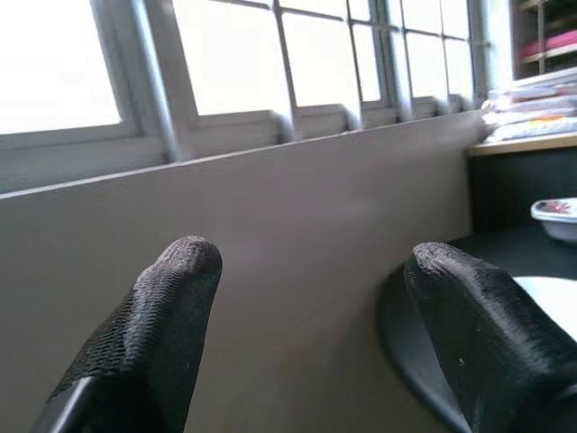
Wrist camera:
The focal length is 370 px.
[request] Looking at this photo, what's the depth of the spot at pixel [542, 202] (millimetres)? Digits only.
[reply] 697
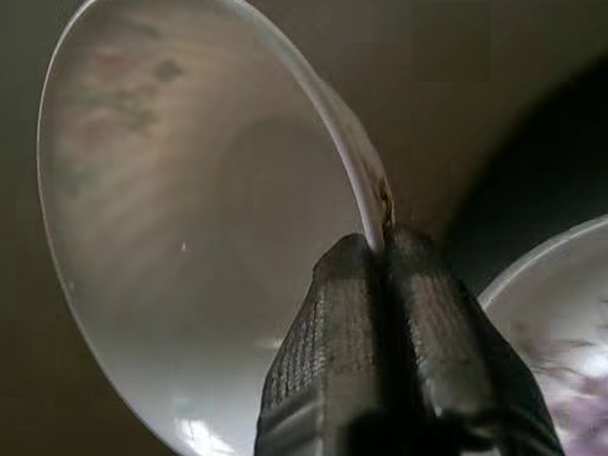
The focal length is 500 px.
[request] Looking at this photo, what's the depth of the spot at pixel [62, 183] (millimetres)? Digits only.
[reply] 156
